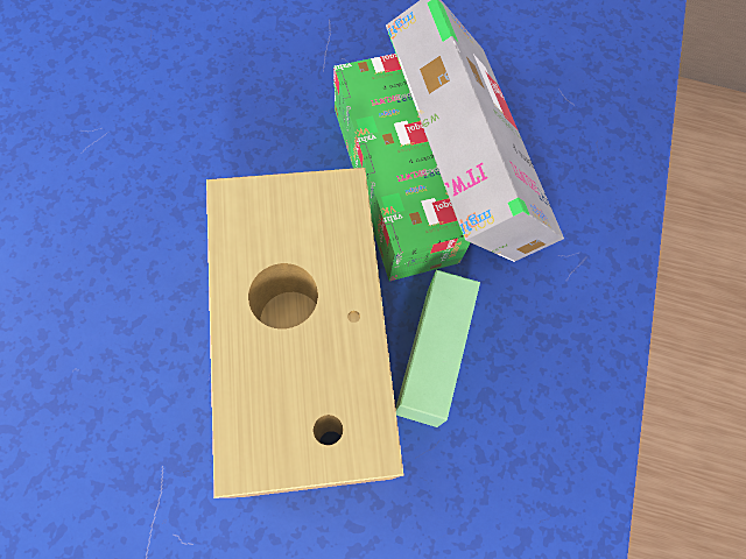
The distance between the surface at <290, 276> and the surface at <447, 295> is 0.083 meters.
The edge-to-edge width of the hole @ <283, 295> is 0.032 meters.
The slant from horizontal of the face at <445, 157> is 37 deg.
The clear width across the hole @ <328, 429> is 0.013 meters.
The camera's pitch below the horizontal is 70 deg.
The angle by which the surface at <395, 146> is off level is 0 deg.
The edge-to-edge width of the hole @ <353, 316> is 0.006 meters.
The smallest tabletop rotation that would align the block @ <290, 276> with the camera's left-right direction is 83 deg.
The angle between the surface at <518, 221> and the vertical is 0 deg.
